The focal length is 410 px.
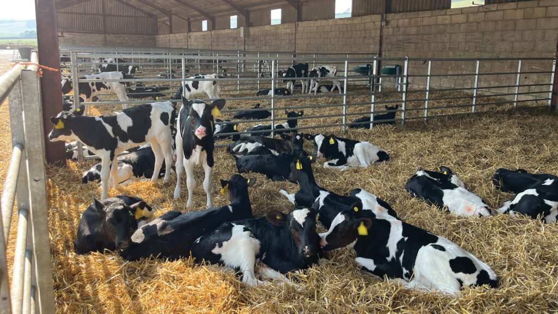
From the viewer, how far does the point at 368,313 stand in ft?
9.21

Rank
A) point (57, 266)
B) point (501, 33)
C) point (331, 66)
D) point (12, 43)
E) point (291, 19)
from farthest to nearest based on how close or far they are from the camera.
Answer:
point (12, 43), point (291, 19), point (331, 66), point (501, 33), point (57, 266)

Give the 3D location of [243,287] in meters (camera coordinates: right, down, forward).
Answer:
(-0.28, 1.04, 3.28)

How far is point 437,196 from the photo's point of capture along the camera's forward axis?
187 inches

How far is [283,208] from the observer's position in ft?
16.2

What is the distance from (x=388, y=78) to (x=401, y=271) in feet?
47.7

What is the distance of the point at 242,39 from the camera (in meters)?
27.5

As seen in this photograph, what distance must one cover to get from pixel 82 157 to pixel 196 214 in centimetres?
365

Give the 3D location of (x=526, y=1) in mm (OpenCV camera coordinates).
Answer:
(7014, -4398, 11633)

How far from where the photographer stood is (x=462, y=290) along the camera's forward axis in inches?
119

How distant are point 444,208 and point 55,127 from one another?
4.81 m

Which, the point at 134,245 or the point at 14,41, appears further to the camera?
the point at 14,41

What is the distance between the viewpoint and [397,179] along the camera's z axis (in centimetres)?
573

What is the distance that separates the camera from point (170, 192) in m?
5.45

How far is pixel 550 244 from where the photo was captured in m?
3.72

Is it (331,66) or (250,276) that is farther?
(331,66)

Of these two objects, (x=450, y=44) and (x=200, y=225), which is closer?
(x=200, y=225)

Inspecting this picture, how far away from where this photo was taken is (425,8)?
14969 mm

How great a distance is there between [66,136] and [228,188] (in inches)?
91.4

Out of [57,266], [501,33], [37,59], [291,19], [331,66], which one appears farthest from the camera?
[291,19]

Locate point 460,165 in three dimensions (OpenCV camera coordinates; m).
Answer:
(2.80, 0.13, 6.35)

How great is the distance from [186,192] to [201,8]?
92.4 feet

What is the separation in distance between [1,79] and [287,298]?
7.60ft
